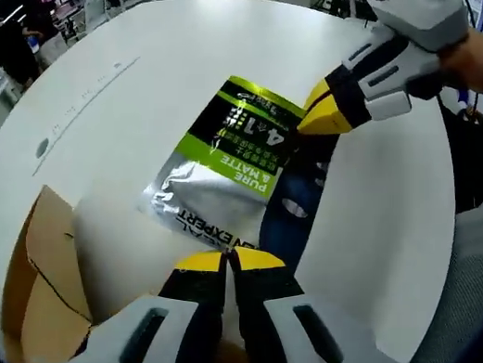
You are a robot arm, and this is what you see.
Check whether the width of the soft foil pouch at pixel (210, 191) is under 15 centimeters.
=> yes
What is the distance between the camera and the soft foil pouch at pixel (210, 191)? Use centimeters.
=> 14.8 centimeters
